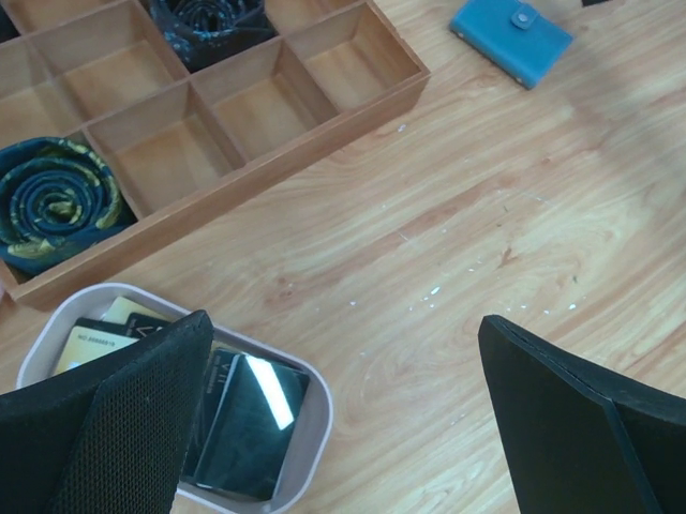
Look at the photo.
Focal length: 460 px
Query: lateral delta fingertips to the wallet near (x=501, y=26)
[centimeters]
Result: For the wallet near (x=501, y=26): 14.5 cm right.
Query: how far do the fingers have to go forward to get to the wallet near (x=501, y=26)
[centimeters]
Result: Estimated 38.9 cm.
